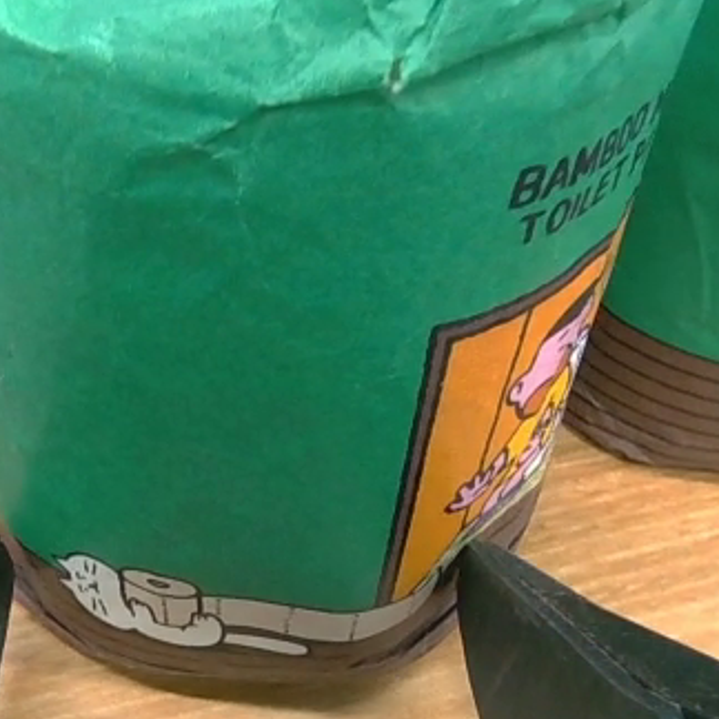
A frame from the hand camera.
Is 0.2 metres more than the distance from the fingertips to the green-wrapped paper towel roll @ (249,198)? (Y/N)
Y
